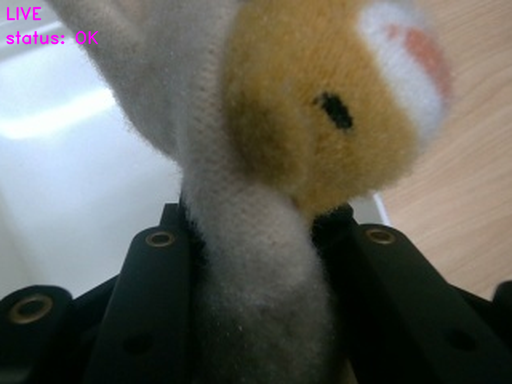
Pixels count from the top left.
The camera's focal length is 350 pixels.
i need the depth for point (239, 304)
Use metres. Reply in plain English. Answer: Approximately 0.072 metres.
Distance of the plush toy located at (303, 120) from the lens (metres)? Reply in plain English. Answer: 0.066 metres.
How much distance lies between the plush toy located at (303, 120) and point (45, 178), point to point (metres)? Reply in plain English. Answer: ~0.219 metres
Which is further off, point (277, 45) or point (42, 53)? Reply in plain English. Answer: Point (42, 53) is the more distant one.
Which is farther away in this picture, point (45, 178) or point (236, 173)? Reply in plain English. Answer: That's point (45, 178).
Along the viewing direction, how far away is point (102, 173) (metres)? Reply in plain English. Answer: 0.233 metres or so.
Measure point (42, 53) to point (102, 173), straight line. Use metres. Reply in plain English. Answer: Around 0.093 metres, point to point.
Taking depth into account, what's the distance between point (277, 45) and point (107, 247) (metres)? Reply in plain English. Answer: Estimated: 0.208 metres.
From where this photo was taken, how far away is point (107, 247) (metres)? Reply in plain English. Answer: 0.231 metres, roughly.
